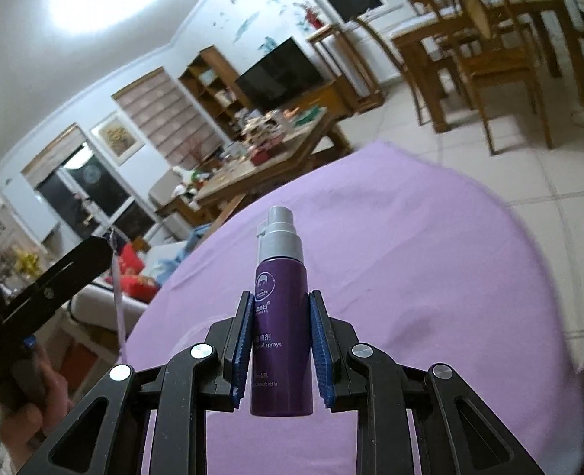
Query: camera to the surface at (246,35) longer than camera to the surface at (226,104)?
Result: nope
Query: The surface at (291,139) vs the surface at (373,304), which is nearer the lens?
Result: the surface at (373,304)
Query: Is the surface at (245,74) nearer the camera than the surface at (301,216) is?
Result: nope
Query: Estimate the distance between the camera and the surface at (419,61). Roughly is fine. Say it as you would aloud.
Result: one hundred thirty-eight centimetres
